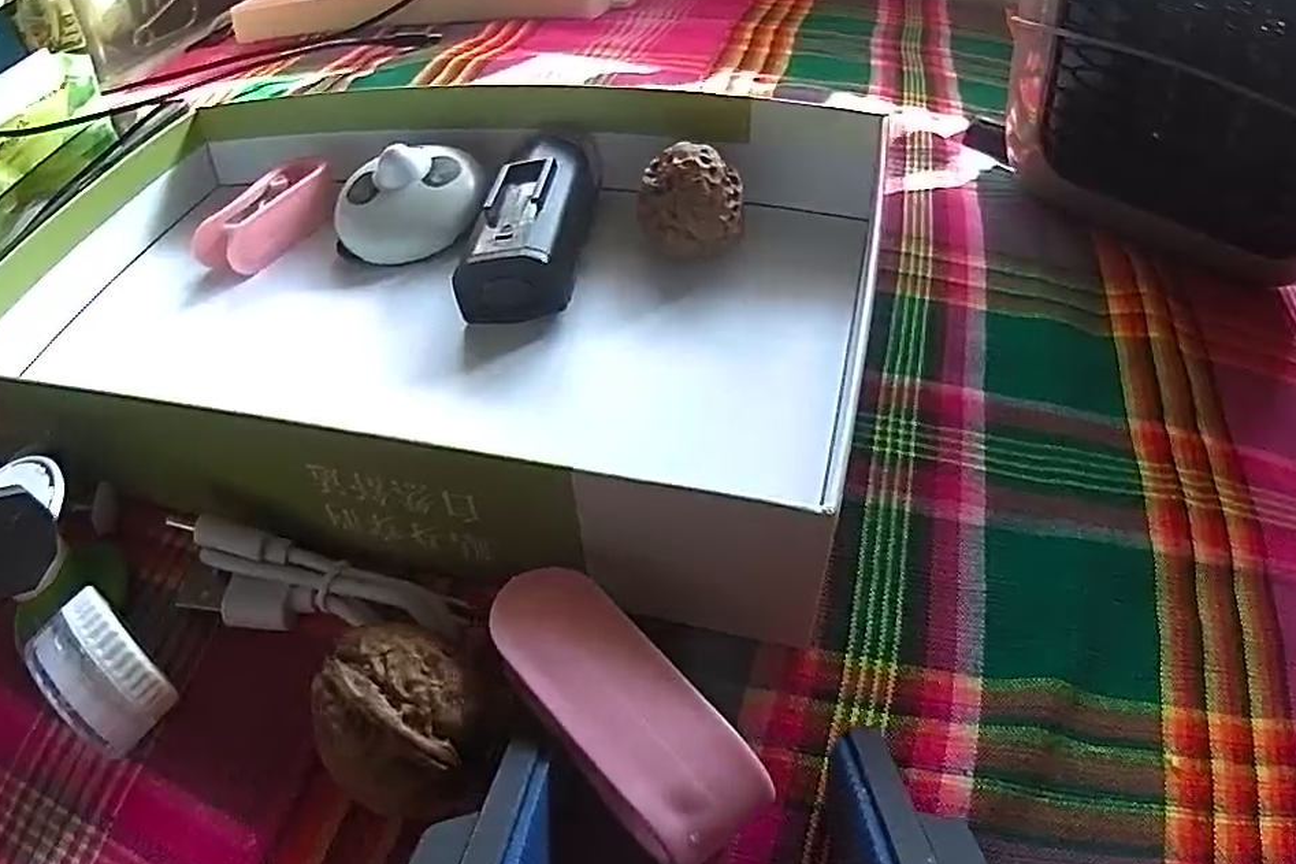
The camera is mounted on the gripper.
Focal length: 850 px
How wide is the pink case located at 660,753, so I know how far to open the claw? Don't use digits. Answer: eighteen millimetres
Could you check which is nearer to the camera, the walnut located at 690,191 or the pink case located at 660,753? Answer: the pink case
Estimate depth: the box located at 660,438. Don't use digits. Answer: one hundred seventy-two millimetres
Range to the small heater located at 1207,30? Don't use digits. Answer: one hundred sixty-five millimetres
